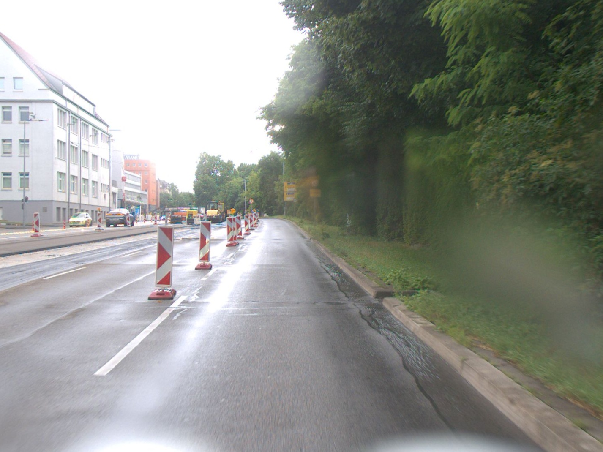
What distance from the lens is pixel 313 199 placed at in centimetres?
6665

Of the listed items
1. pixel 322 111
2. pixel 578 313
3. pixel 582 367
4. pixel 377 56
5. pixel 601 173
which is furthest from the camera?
pixel 322 111

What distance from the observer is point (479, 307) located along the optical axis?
9.11 m

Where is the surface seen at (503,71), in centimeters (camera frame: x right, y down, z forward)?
(349, -256, 1180)

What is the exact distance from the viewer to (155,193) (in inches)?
496

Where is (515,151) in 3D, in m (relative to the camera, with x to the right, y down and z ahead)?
(3.02, -1.01, 9.64)

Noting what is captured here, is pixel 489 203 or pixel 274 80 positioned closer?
pixel 489 203

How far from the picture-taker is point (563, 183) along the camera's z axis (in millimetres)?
8956

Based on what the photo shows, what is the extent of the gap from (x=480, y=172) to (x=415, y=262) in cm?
891

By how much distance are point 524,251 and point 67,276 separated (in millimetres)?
10654

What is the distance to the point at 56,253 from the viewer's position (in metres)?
25.1

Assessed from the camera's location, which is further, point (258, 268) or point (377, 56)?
point (258, 268)

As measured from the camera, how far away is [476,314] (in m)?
8.72

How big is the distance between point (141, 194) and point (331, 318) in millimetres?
4336

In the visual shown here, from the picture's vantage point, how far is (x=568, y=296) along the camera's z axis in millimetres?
9186

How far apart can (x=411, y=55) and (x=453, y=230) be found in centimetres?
784

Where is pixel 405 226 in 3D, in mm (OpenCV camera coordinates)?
(4258, 15, 27908)

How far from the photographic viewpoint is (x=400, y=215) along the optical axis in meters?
30.5

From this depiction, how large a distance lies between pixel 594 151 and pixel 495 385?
4343 mm

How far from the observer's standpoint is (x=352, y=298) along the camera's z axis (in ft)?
40.5

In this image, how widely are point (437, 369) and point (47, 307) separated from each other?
267 inches

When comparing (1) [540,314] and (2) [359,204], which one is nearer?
(1) [540,314]

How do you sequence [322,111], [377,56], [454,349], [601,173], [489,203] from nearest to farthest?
[454,349]
[601,173]
[489,203]
[377,56]
[322,111]
